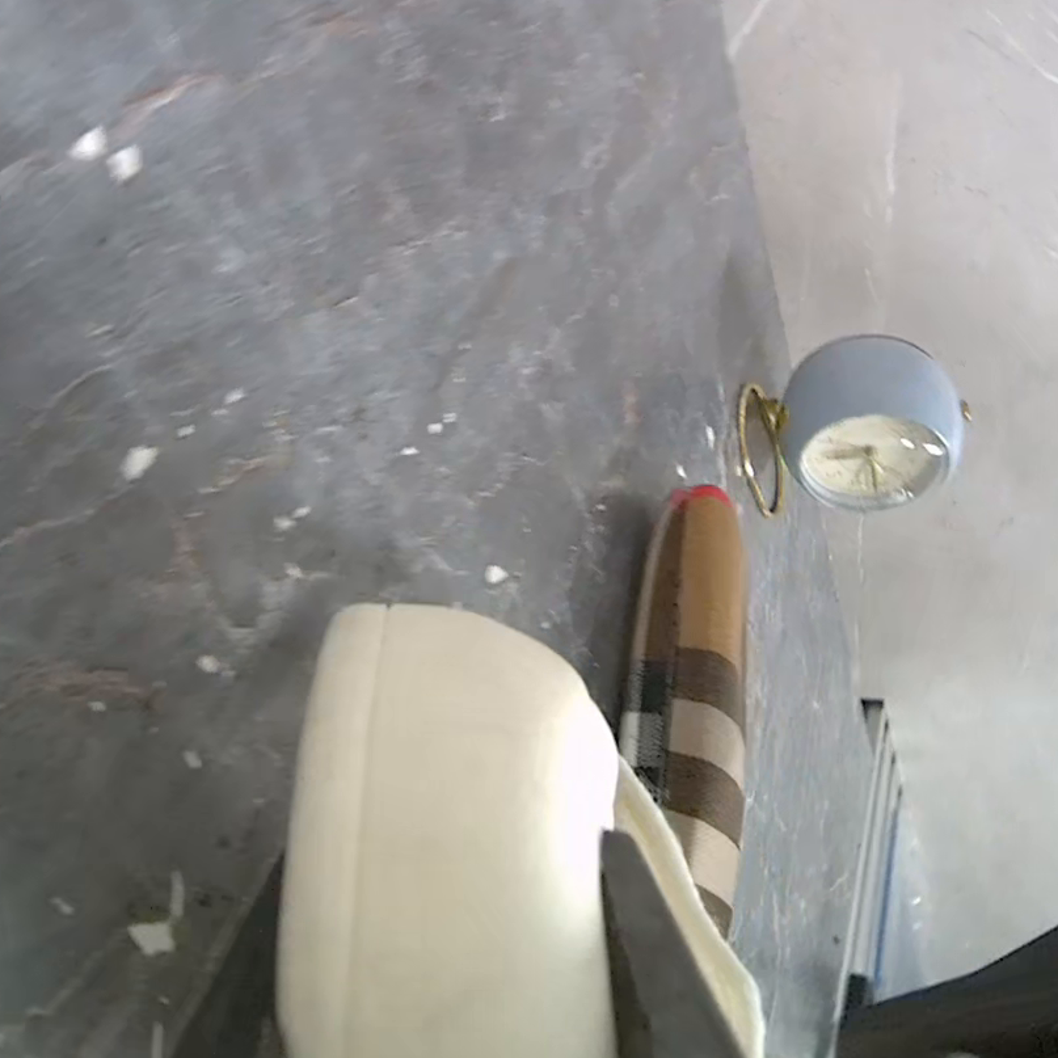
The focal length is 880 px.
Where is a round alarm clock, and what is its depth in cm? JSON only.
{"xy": [869, 414], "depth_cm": 43.0}
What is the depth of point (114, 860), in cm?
14.6
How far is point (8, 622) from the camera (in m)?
0.136
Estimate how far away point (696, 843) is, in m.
0.266
